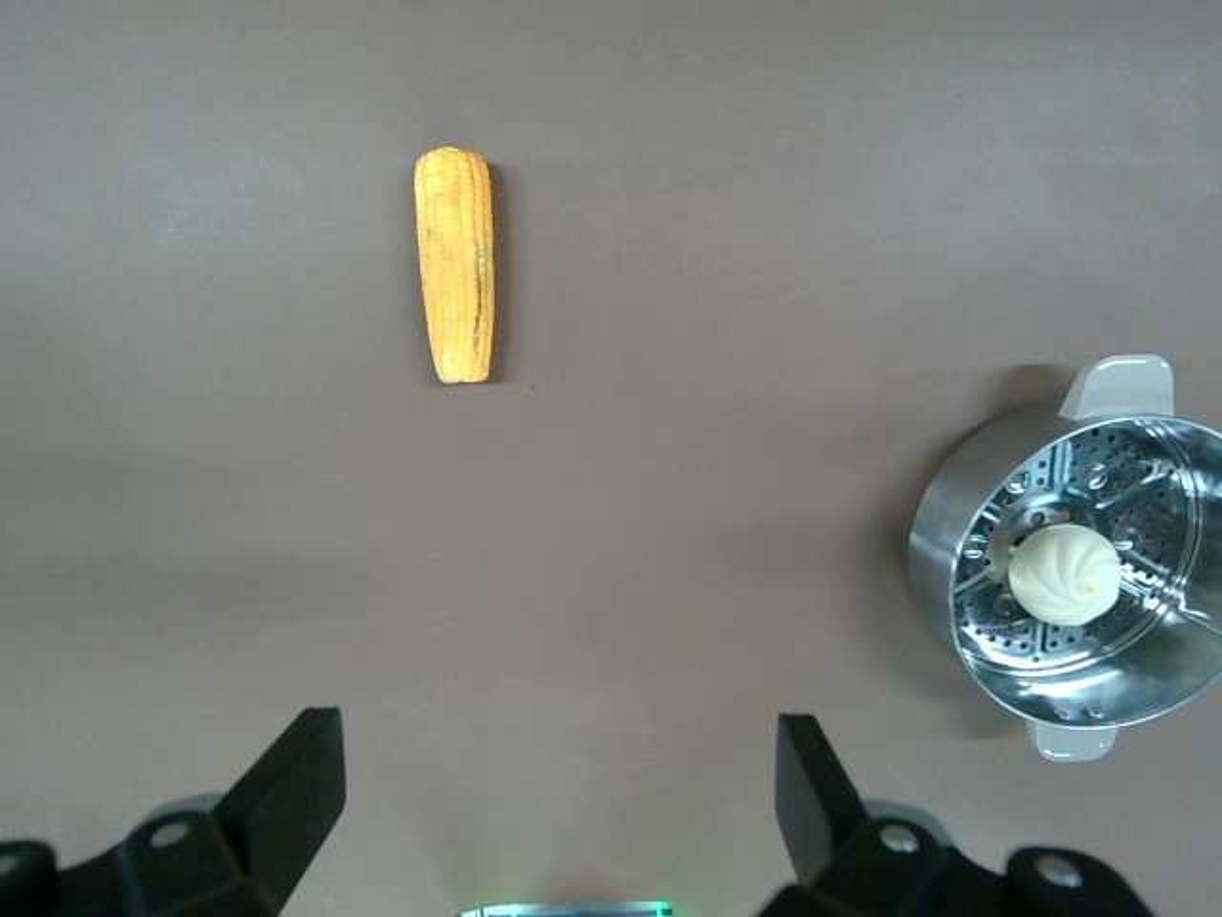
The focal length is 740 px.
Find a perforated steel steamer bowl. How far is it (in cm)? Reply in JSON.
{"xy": [1110, 463], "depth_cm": 57.4}
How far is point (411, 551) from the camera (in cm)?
58.5
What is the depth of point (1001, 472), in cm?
50.1
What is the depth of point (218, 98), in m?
0.50
